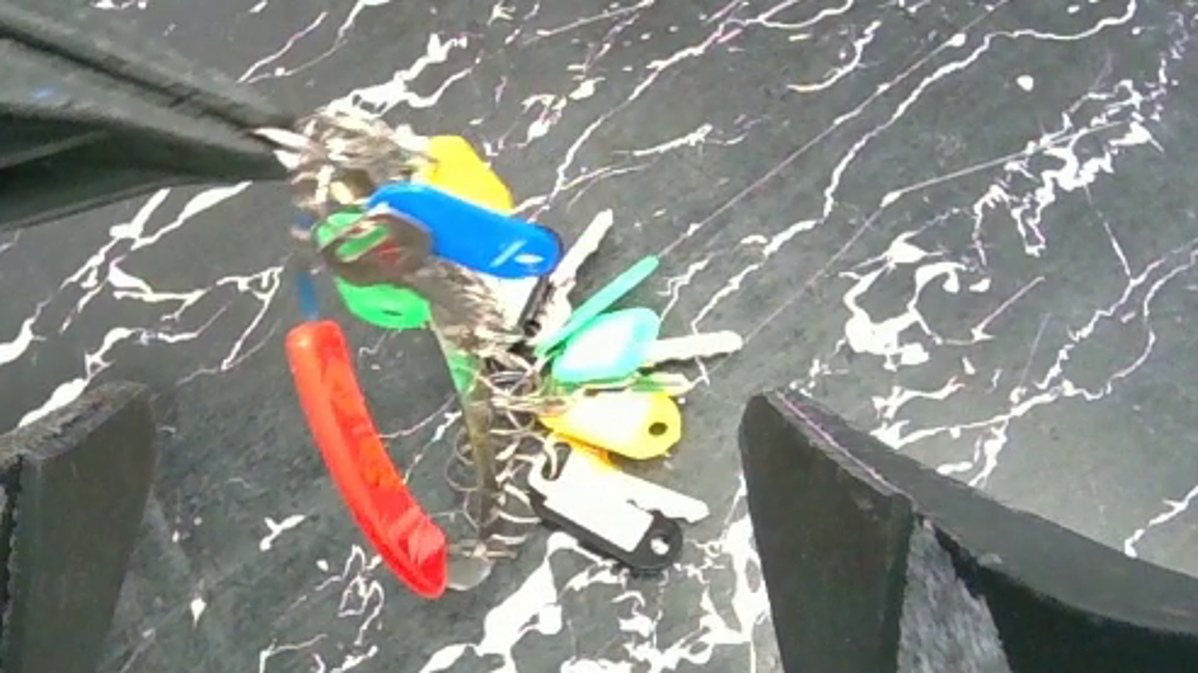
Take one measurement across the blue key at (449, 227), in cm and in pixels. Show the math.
Real span ≈ 4.8 cm
Edges: (370, 198), (552, 265)
Span in pixels = √((552 − 370)² + (265 − 198)²) = 194 px
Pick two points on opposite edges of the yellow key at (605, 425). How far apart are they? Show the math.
Real span ≈ 4.0 cm
Edges: (545, 425), (679, 425)
Span in pixels = 679 − 545 = 134 px
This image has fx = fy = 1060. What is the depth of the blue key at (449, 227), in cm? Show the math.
Depth = focal length × real span ÷ span in pixels = 1060 × 4.8 ÷ 194 = 26.2 cm
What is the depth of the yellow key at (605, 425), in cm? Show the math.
Depth = focal length × real span ÷ span in pixels = 1060 × 4.0 ÷ 134 = 31.6 cm
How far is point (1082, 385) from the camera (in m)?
0.299
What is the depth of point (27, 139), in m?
0.214
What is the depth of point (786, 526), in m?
0.129
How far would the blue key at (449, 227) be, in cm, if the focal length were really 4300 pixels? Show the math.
Depth = focal length × real span ÷ span in pixels = 4300 × 4.8 ÷ 194 = 106.4 cm
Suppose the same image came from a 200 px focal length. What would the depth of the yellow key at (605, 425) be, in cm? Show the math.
Depth = focal length × real span ÷ span in pixels = 200 × 4.0 ÷ 134 = 6.0 cm
